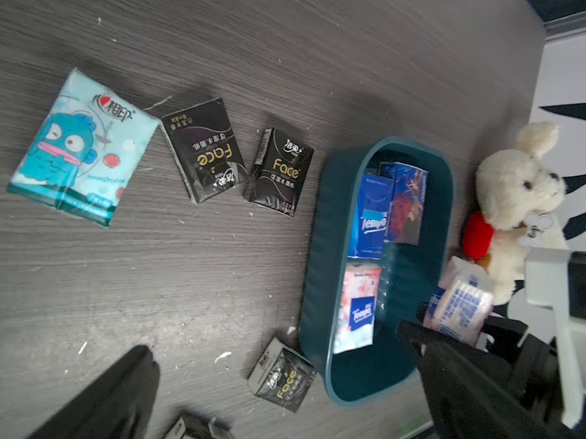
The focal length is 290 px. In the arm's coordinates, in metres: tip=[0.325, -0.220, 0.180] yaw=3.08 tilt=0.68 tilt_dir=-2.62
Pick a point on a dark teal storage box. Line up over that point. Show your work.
Dark teal storage box: pixel (360, 372)
Where the gripper would land: (169, 247)
Gap right in the picture ≈ 0.182 m
Gap up in the picture ≈ -0.149 m
Picture right, in the arm's axes = (cos(yaw), sin(yaw)) = (cos(3.08), sin(3.08)) = (-0.998, 0.062)
Picture up, in the arm's axes = (-sin(yaw), cos(yaw)) = (-0.062, -0.998)
Move = gap right × picture right + gap up × picture up = 0.182 × (-0.998, 0.062) + (-0.149) × (-0.062, -0.998) = (-0.172, 0.160) m
New position = tip + move = (0.325, -0.220) + (-0.172, 0.160) = (0.153, -0.060) m
Length of the move = √((-0.172)² + 0.160²) = 0.235 m
Lined up before the move (within 0.02 m)? 0.235 ≥ 0.02, so no
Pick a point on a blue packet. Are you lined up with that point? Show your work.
Blue packet: pixel (89, 143)
Where the gripper would land: (169, 247)
Gap right in the picture ≈ -0.049 m
Gap up in the picture ≈ 0.072 m
Picture right, in the arm's axes = (cos(yaw), sin(yaw)) = (cos(3.08), sin(3.08)) = (-0.998, 0.062)
Picture up, in the arm's axes = (-sin(yaw), cos(yaw)) = (-0.062, -0.998)
Move = gap right × picture right + gap up × picture up = -0.049 × (-0.998, 0.062) + 0.072 × (-0.062, -0.998) = (0.044, -0.075) m
New position = tip + move = (0.325, -0.220) + (0.044, -0.075) = (0.369, -0.295) m
Length of the move = √(0.044² + (-0.075)²) = 0.087 m
Lined up (within 0.02 m)? 0.087 ≥ 0.02, so no
